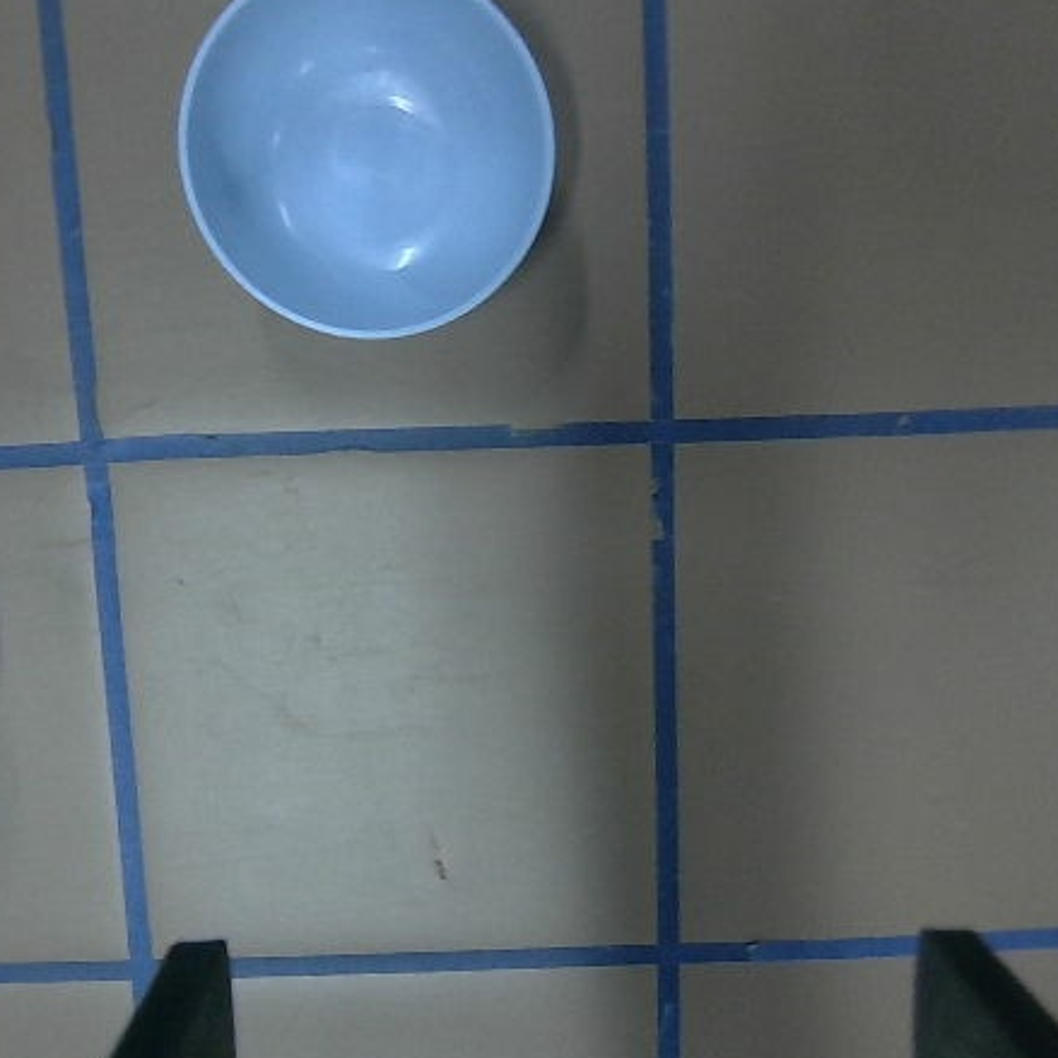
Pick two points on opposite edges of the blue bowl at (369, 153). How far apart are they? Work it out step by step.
Actual size ~ 13.6 cm
Edges: (179, 157), (555, 157)
Apparent size = 555 - 179 = 376 px
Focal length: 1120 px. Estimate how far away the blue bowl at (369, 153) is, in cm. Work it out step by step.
Depth = focal length * actual size / apparent size = 1120 * 13.6 / 376 = 40.5 cm
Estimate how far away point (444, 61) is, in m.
0.427
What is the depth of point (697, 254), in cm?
46.4
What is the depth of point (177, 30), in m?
0.449
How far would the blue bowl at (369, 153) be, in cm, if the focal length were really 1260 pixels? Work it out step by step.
Depth = focal length * actual size / apparent size = 1260 * 13.6 / 376 = 45.6 cm
